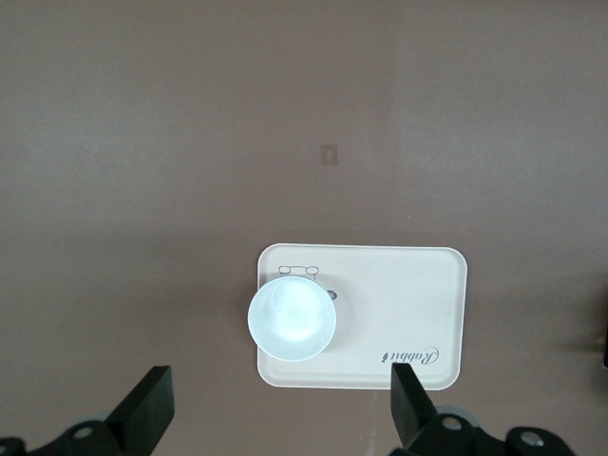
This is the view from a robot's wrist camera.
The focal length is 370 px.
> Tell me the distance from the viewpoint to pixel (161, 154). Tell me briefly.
Roughly 532mm.
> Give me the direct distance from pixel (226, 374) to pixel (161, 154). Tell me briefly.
Estimated: 345mm.
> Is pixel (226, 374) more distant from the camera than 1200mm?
no
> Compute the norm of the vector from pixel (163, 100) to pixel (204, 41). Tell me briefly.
101mm
